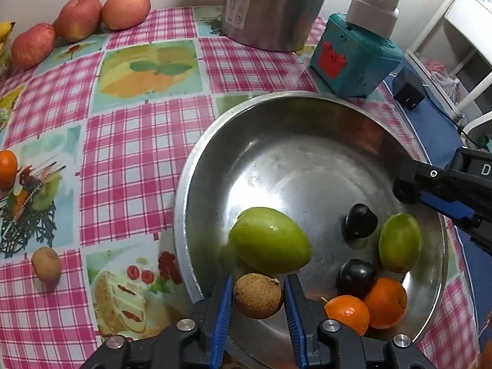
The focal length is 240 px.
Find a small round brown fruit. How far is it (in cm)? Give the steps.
Pixel: (258, 295)
Endpoints: (251, 318), (263, 275)
Span in the image = sqrt((263 - 251)^2 + (318 - 275)^2) = 45 px
True span: about 2.3 cm
Depth = focal length * true span / span in the image = 240 * 2.3 / 45 = 12.3 cm
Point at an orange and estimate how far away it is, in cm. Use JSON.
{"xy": [387, 298], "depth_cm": 14.5}
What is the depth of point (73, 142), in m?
0.161
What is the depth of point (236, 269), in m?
0.159
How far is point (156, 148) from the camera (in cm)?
17.6
